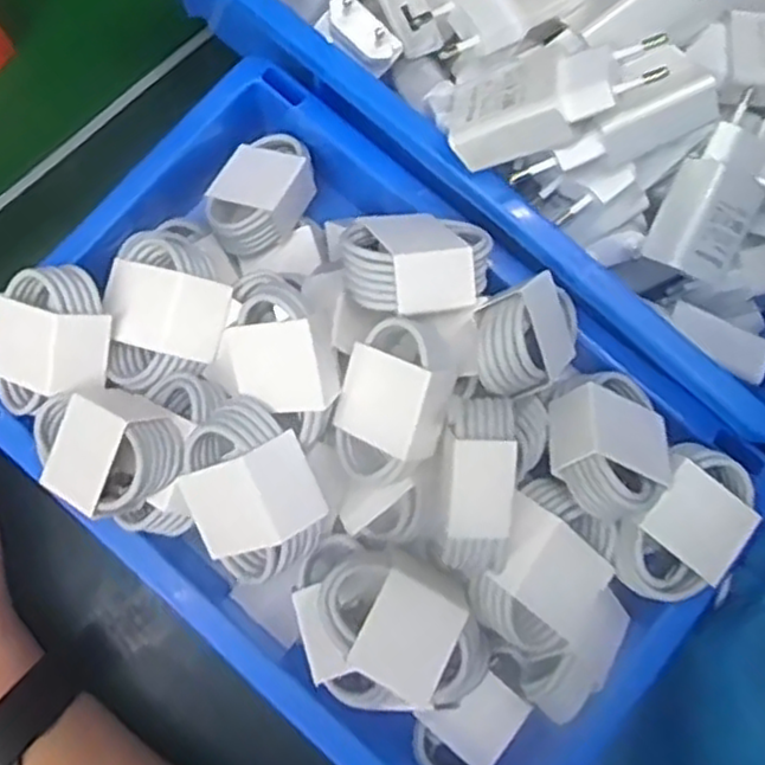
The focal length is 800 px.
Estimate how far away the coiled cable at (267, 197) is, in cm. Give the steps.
Opposite edges: (300, 141), (224, 250)
Actual size ≈ 6.4 cm
Size in pixels = sqrt((300 - 224)^2 + (250 - 141)^2) = 133 px
Depth = focal length * actual size / size in pixels = 800 * 6.4 / 133 = 38.5 cm
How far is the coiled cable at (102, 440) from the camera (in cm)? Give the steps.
Opposite edges: (55, 428), (180, 470)
Actual size ≈ 5.3 cm
Size in pixels = sqrt((180 - 55)^2 + (470 - 428)^2) = 132 px
Depth = focal length * actual size / size in pixels = 800 * 5.3 / 132 = 32.1 cm
